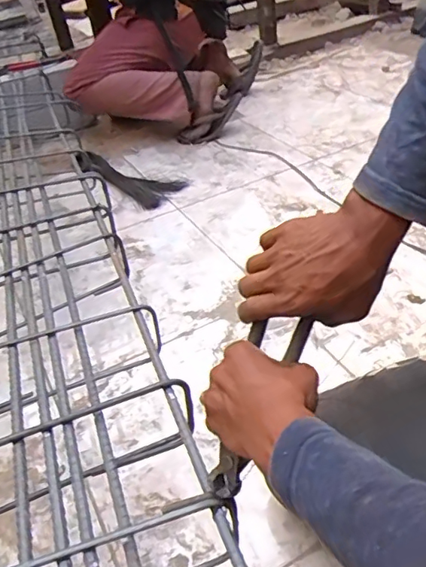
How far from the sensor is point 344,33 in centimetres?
221.8

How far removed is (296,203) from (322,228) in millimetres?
795

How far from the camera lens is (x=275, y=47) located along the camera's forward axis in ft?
6.708

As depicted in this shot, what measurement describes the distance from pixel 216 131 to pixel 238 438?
1251mm

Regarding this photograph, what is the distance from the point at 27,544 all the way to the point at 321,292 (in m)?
0.321

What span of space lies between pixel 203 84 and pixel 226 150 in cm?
20.0

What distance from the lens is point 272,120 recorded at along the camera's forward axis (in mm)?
1617

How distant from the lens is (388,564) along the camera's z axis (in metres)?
0.264

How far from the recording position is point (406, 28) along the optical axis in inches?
87.37

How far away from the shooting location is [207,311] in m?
0.937

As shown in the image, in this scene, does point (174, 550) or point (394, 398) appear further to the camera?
point (174, 550)

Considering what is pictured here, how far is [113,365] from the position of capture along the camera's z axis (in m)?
0.866

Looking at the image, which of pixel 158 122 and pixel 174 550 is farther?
pixel 158 122

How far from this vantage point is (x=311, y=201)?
1187 mm

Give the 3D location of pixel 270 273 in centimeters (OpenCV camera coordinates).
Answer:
(4.8, -0.9, 43.5)

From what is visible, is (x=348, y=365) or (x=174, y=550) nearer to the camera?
(x=174, y=550)

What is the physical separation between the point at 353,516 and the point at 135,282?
793mm

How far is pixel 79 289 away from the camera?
107.5 centimetres

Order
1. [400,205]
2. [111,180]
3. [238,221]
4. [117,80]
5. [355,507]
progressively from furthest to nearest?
[117,80]
[111,180]
[238,221]
[400,205]
[355,507]

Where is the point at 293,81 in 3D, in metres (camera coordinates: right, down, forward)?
(0.294, -0.742, 1.893)

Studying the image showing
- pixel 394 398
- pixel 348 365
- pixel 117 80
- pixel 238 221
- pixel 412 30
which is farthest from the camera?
pixel 412 30

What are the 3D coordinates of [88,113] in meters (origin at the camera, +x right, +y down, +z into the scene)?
(-0.367, -0.503, 1.537)

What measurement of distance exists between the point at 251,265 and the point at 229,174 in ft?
3.065
